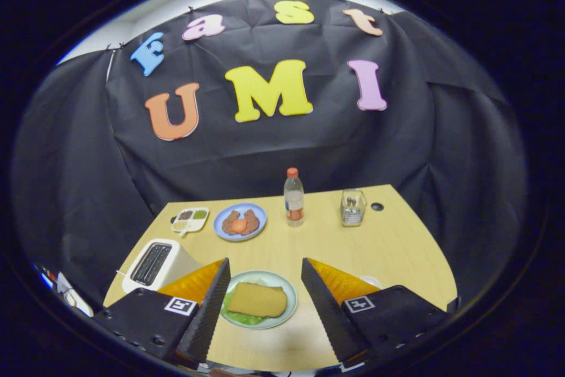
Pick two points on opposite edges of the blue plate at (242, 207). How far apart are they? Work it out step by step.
Real span ~ 20.3 cm
Edge pixels: (214, 228), (266, 215)
Apparent span = sqrt((266 - 214)**2 + (228 - 215)**2) = 54 px
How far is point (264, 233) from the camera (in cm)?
58.3
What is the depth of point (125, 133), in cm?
68.4
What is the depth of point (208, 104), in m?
0.694
